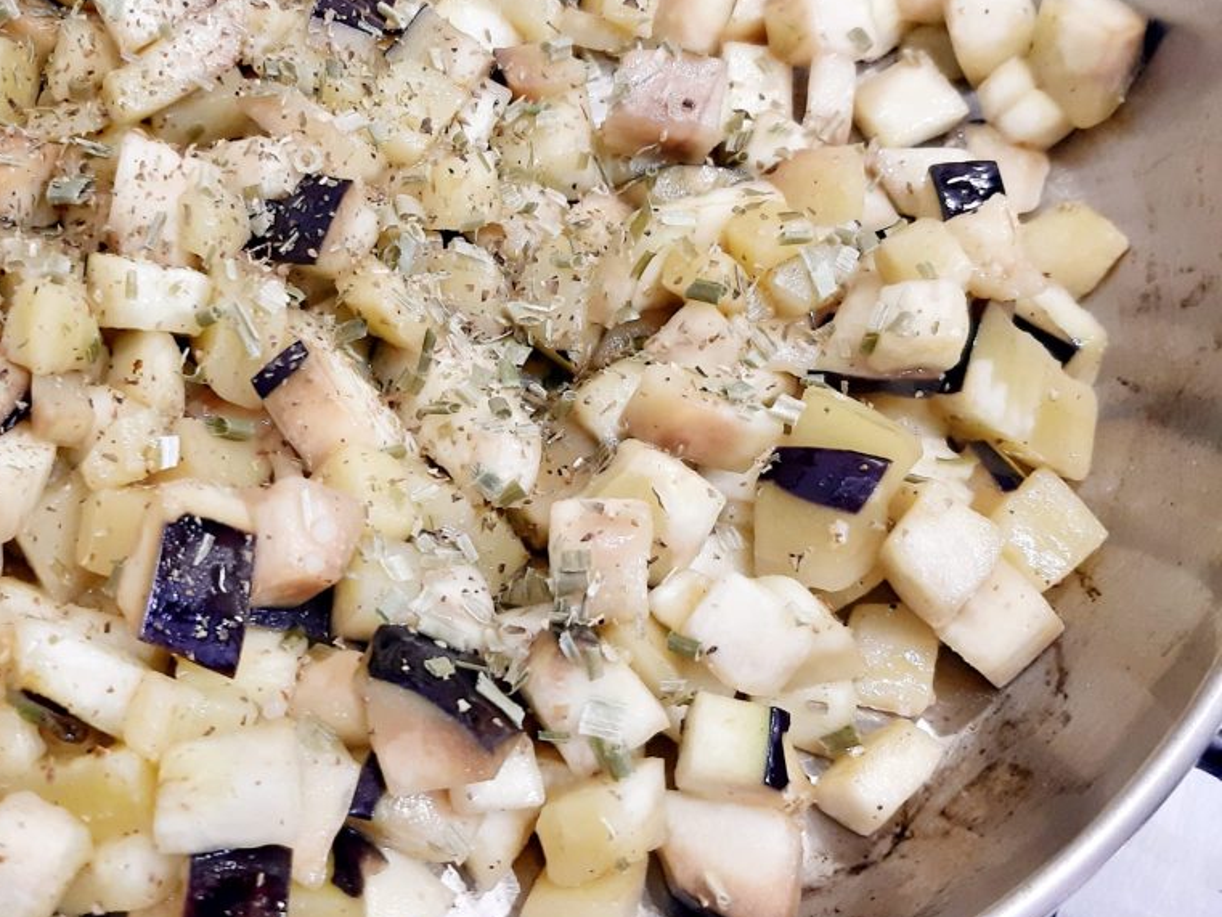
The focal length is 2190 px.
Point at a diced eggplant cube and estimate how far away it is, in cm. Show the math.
Position in the image: (201, 591)
Opposite edges: (199, 664), (201, 517)
Apparent size = √((201 − 199)² + (664 − 517)²) = 147 px
Physical size ≈ 1.9 cm
Distance = focal length × physical size ÷ apparent size = 2190 × 1.9 ÷ 147 = 28.3 cm
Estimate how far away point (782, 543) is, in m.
0.320
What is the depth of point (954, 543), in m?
0.315
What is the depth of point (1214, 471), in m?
0.323
